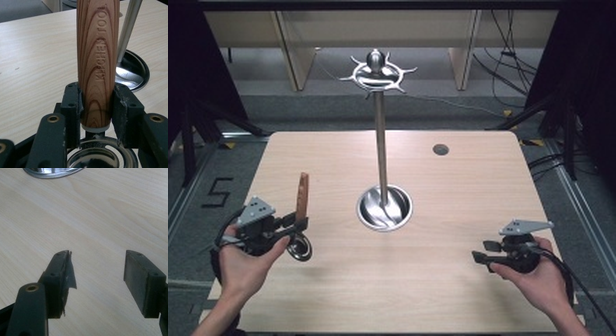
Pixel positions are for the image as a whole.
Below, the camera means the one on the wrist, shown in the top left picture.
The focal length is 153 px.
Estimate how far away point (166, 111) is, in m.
0.275
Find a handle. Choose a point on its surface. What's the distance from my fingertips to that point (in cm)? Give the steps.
Where the fingertips would meet: pixel (96, 94), depth ≈ 11.4 cm
Handle: pixel (97, 63), depth ≈ 9.0 cm
Forward = object depth - fingertip depth = 9.0 - 11.4 = -2.4 cm
Right of the fingertips ≈ -0.2 cm
Down from the fingertips ≈ -2.0 cm
Straight-line distance = √(forward² + right² + down²) = √((-2.4)² + (-0.2)² + (-2.0)²) = 3.1 cm
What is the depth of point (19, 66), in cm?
31.7
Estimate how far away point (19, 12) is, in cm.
187.8
